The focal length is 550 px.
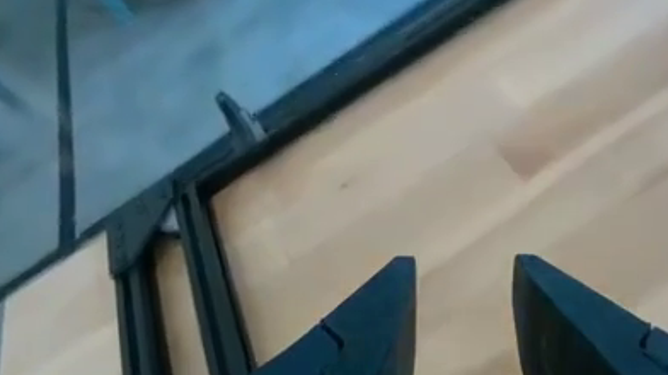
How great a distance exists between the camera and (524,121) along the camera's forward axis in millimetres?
339

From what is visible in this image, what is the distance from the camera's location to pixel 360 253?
33.9 cm

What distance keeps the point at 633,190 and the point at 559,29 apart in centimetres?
14.3

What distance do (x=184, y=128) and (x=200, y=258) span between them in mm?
1688

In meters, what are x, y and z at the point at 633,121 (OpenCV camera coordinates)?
(0.174, -0.038, 0.302)

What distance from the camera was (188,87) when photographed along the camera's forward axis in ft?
7.041

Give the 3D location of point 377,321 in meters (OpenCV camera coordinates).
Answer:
(0.006, 0.018, 0.075)

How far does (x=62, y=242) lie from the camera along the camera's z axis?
1.890m

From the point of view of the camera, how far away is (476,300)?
0.286 m

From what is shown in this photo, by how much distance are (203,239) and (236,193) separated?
0.052 m

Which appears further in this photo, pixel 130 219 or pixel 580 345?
pixel 130 219

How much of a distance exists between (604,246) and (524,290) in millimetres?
210

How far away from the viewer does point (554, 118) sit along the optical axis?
329 millimetres

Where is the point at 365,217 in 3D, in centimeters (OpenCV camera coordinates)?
(2.1, 1.9, 35.3)

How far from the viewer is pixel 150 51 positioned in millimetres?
2450

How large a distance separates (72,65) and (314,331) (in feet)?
9.681

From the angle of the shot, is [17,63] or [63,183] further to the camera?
[17,63]

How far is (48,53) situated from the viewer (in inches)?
114.58

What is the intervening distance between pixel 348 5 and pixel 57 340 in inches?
70.71

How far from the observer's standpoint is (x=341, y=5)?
203.1 cm

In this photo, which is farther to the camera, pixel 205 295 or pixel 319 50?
pixel 319 50

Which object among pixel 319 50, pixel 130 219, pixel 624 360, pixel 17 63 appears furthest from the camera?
pixel 17 63

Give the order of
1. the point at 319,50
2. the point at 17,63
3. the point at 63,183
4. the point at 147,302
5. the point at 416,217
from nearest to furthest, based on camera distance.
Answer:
the point at 416,217
the point at 147,302
the point at 319,50
the point at 63,183
the point at 17,63
